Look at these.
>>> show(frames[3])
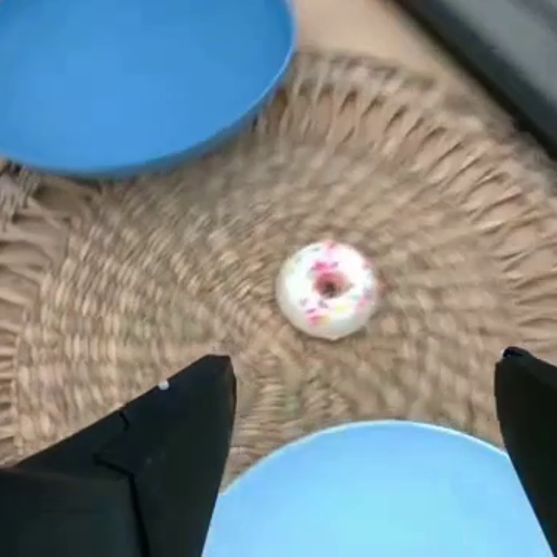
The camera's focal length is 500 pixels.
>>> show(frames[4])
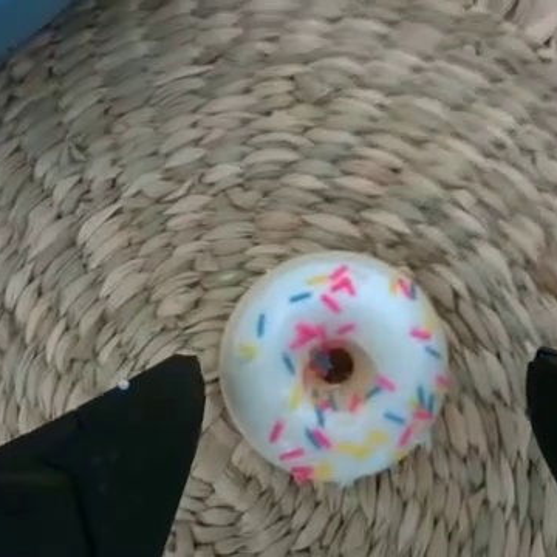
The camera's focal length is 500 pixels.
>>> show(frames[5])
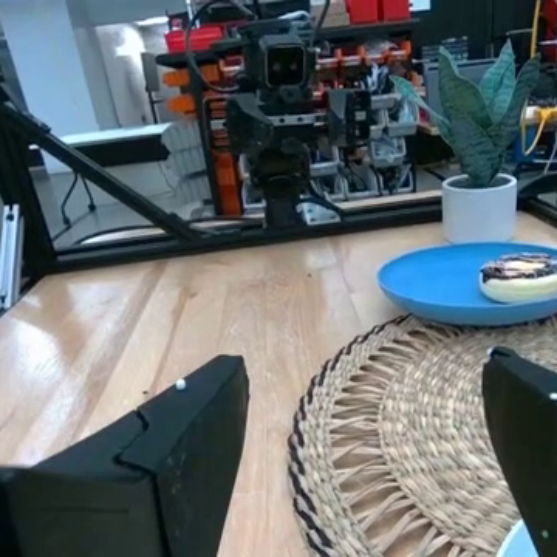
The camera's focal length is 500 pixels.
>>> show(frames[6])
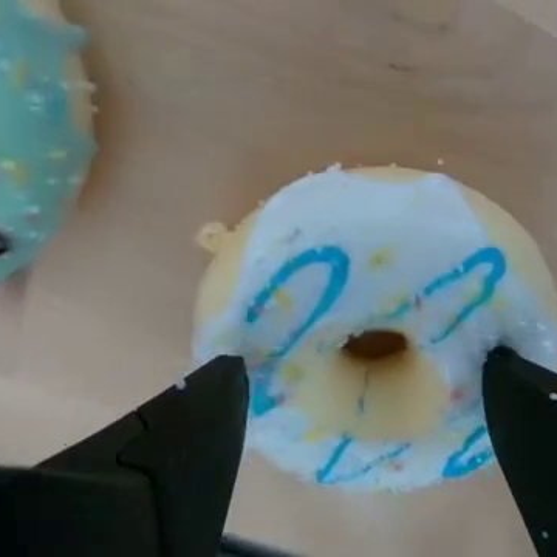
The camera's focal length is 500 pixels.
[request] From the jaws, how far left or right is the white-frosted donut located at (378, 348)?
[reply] right 4 mm
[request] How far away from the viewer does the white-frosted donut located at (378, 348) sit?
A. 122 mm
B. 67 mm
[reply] A. 122 mm
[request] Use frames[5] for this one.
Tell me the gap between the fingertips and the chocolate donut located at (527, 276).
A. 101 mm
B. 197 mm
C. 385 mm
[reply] C. 385 mm
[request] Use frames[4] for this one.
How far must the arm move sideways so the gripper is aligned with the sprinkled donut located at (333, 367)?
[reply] left 7 mm
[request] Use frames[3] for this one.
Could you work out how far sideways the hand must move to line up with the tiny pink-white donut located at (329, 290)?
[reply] left 5 mm
